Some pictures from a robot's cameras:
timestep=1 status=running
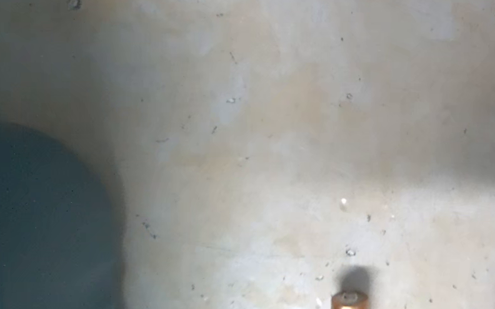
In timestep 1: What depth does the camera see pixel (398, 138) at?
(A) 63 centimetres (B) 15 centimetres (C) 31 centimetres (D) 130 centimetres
B
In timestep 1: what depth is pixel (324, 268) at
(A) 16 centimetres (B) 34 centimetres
A
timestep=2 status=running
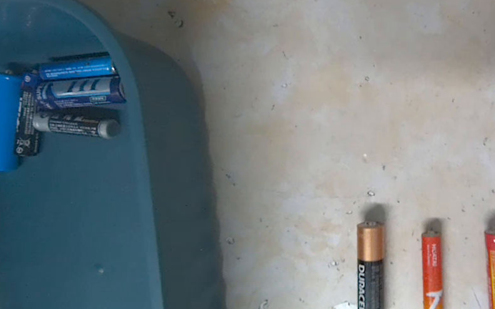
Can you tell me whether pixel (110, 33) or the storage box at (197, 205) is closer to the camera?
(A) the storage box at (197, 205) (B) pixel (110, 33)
B
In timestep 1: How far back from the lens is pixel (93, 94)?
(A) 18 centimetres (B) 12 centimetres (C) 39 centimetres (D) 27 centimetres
A
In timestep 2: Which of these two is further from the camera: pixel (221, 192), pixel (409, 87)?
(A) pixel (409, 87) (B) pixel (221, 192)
B
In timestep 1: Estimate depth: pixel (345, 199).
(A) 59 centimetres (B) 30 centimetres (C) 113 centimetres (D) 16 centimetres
D
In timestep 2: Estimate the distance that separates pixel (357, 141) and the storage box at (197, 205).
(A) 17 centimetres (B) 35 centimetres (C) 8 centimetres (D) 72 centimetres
C
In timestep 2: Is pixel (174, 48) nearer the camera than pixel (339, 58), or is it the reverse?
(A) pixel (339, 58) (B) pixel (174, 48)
A
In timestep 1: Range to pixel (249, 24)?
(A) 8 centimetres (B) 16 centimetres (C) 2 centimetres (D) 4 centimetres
B
